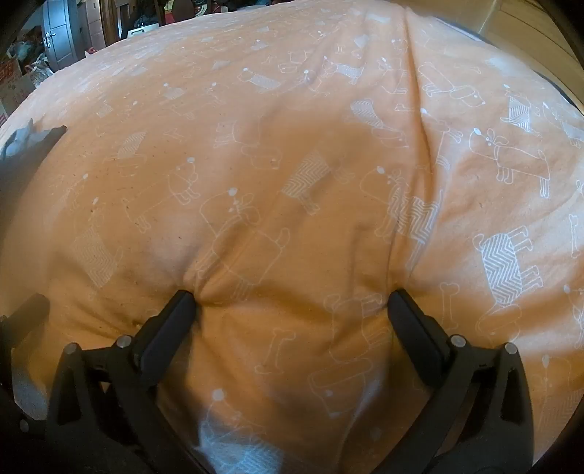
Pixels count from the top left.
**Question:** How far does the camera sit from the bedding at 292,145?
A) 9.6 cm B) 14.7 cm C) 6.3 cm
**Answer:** B

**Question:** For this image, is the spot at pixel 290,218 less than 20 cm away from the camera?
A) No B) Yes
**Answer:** B

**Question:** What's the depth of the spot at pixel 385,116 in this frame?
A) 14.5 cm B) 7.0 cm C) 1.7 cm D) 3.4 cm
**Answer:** A

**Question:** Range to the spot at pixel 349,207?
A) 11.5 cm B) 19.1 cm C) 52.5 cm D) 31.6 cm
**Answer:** A

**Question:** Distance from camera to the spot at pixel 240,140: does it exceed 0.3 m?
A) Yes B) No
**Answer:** B

